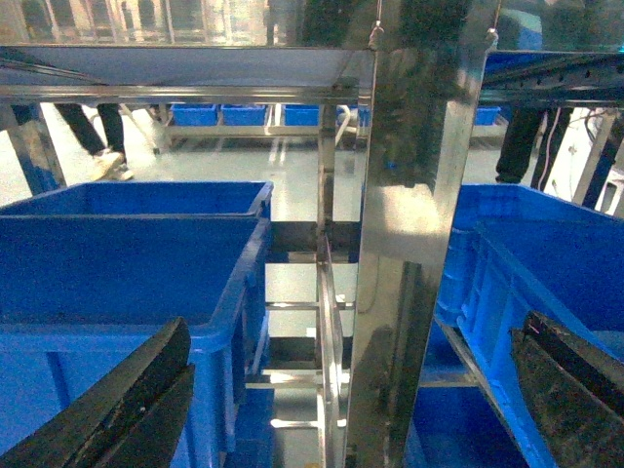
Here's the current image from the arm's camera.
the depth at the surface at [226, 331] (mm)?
304 mm
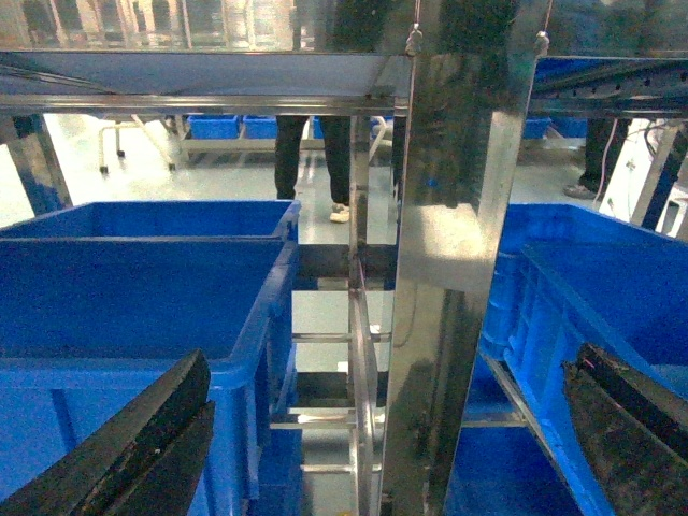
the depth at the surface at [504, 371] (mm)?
641 mm
